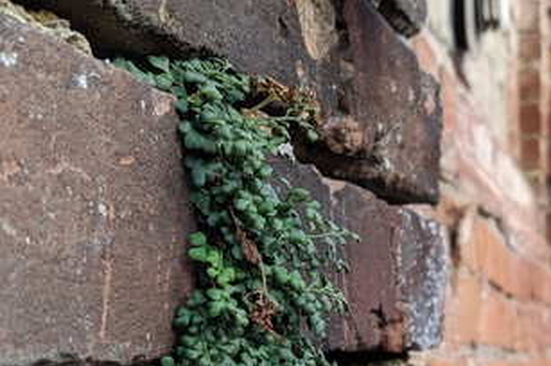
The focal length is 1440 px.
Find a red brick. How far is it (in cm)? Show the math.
Pixel: (381, 268)
Endpoints: (313, 167), (420, 348)
Span in the image = sqrt((420 - 313)**2 + (348 - 167)**2) = 210 px
Actual span ~ 8.9 cm
Depth = focal length * actual span / span in the image = 1440 * 8.9 / 210 = 61.0 cm
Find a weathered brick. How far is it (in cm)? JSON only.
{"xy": [379, 110], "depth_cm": 60.2}
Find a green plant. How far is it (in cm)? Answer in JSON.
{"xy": [237, 298], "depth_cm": 47.0}
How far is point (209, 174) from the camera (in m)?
0.463
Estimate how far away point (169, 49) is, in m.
0.469
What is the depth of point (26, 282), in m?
0.412
